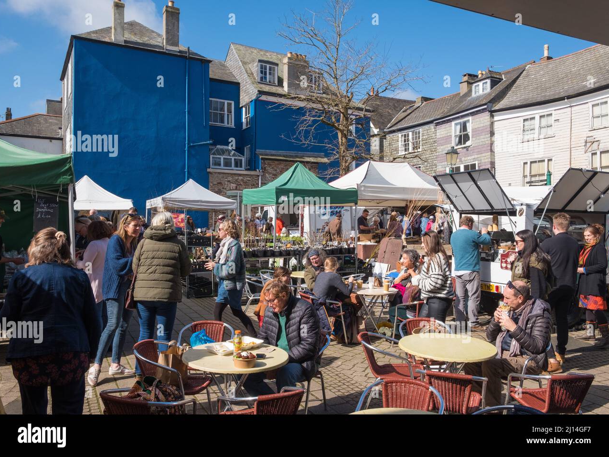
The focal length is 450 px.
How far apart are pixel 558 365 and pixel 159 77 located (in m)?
20.3

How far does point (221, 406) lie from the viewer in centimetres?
390

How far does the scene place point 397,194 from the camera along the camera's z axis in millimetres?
12126

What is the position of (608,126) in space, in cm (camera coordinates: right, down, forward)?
(1300, -434, 1905)

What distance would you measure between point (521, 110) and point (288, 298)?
2253cm

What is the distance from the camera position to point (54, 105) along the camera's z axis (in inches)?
1288

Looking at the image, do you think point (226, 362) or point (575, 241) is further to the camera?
point (575, 241)

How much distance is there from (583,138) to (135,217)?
69.6ft

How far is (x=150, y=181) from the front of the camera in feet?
66.2

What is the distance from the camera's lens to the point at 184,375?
3763 mm

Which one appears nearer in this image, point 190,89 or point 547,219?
point 547,219

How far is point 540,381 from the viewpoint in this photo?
424 cm

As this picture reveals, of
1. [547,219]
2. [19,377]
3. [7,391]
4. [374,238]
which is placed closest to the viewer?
[19,377]

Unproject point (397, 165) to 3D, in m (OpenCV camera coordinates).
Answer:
(2.81, -1.91, 13.45)

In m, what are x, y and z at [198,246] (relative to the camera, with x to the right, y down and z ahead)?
(-3.08, 0.53, 12.94)

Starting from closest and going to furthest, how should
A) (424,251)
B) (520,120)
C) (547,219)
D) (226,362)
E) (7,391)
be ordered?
1. (226,362)
2. (7,391)
3. (424,251)
4. (547,219)
5. (520,120)

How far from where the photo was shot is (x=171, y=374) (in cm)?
351

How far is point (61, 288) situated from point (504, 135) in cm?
2412

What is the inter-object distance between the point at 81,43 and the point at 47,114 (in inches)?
517

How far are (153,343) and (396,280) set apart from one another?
4560 mm

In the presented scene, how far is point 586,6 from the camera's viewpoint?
10.9ft

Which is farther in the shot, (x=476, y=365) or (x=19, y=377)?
(x=476, y=365)

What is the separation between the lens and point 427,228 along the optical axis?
54.3ft
